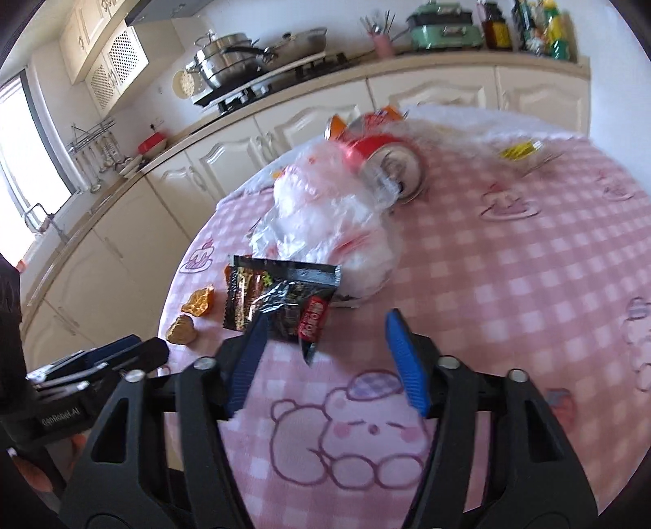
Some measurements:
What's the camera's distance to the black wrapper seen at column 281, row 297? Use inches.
5.5in
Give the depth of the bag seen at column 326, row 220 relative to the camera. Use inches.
5.6in
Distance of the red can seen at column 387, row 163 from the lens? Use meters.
0.171m
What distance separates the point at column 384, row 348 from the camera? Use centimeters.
12.3cm
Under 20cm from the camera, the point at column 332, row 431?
yes
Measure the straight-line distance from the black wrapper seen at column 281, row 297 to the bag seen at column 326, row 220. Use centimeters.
5.1cm
